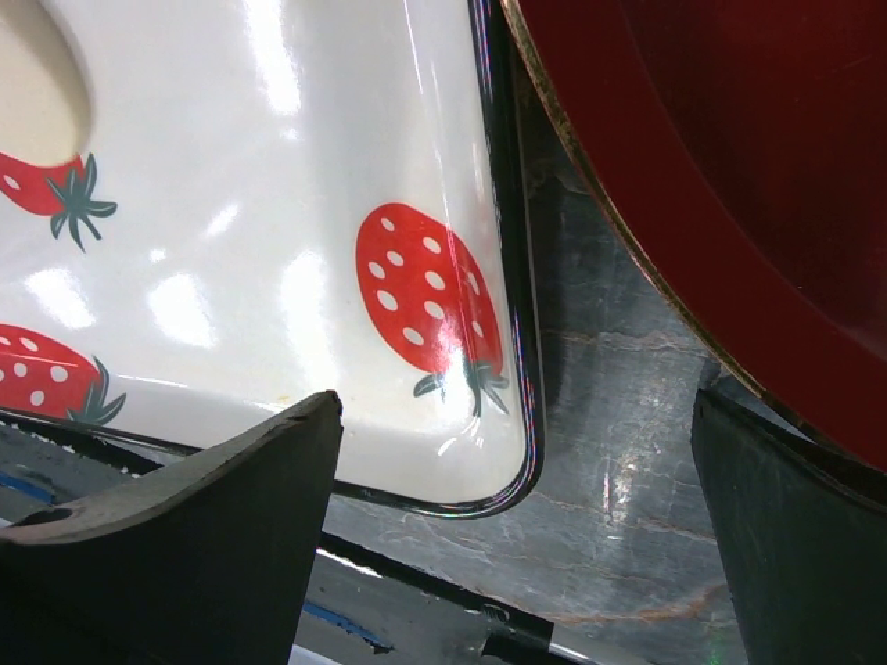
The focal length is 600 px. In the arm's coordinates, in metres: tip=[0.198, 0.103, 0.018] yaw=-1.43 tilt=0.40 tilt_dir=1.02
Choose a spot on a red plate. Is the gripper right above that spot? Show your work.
Red plate: pixel (844, 153)
Where the gripper would land: (516, 403)
Error right in the picture ~ 0.058 m
Error up in the picture ~ 0.066 m
Picture right, in the arm's axes = (cos(yaw), sin(yaw)) = (cos(-1.43), sin(-1.43)) = (0.140, -0.990)
Picture up, in the arm's axes = (-sin(yaw), cos(yaw)) = (0.990, 0.140)
Move = error right * picture right + error up * picture up = 0.058 * (0.140, -0.990) + 0.066 * (0.990, 0.140) = (0.073, -0.048) m
Target = tip + move = (0.198, 0.103) + (0.073, -0.048) = (0.271, 0.055) m
Distance to move = sqrt(0.073**2 + (-0.048)**2) = 0.087 m
Lined up (within 0.02 m)? 0.087 >= 0.02, so no
